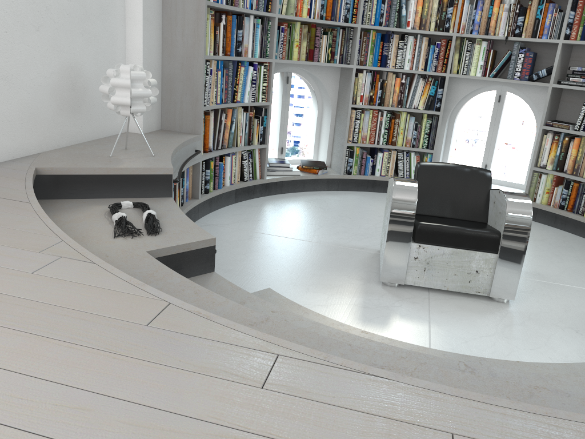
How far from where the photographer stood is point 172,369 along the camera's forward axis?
111 centimetres

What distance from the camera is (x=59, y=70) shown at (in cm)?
296

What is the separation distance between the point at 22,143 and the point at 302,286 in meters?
1.78

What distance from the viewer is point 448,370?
4.91ft

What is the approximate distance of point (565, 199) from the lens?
4674mm

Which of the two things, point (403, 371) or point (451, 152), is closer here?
point (403, 371)

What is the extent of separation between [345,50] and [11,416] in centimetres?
457

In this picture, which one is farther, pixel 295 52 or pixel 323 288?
pixel 295 52

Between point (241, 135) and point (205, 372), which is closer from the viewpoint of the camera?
point (205, 372)

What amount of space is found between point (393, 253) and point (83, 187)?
1835mm

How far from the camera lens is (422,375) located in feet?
4.79

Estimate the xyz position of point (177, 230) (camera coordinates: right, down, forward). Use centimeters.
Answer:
(-55, 12, 240)

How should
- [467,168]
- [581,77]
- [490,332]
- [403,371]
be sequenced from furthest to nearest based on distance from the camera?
[581,77] > [467,168] > [490,332] > [403,371]

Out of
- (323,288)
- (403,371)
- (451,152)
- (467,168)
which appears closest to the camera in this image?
(403,371)

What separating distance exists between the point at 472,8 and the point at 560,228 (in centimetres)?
223

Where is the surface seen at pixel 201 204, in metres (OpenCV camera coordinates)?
(-0.74, 0.00, 4.11)

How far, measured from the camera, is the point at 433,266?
312 centimetres

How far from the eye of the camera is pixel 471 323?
2841mm

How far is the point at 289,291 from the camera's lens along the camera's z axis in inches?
119

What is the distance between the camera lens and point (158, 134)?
12.4 ft

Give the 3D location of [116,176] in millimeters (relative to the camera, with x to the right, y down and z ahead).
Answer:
(-955, -151, 2745)

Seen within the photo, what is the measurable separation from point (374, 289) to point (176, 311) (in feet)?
6.56

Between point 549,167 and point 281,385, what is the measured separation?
441 centimetres
